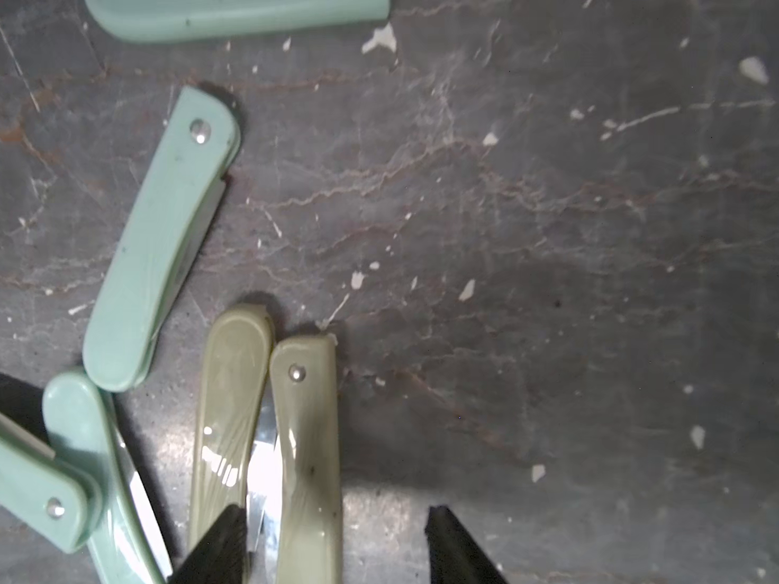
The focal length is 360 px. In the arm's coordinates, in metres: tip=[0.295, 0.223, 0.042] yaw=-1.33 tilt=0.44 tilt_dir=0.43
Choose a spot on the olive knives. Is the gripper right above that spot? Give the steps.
Olive knives: pixel (229, 395)
Where the gripper would land: (350, 472)
Error right in the picture ≈ -0.040 m
Error up in the picture ≈ 0.025 m
Picture right, in the arm's axes = (cos(yaw), sin(yaw)) = (cos(-1.33), sin(-1.33)) = (0.238, -0.971)
Picture up, in the arm's axes = (-sin(yaw), cos(yaw)) = (0.971, 0.238)
Move = error right × picture right + error up × picture up = -0.040 × (0.238, -0.971) + 0.025 × (0.971, 0.238) = (0.015, 0.045) m
New position = tip + move = (0.295, 0.223) + (0.015, 0.045) = (0.310, 0.268) m
Length of the move = √(0.015² + 0.045²) = 0.047 m
Lined up (within 0.02 m)? 0.047 ≥ 0.02, so no
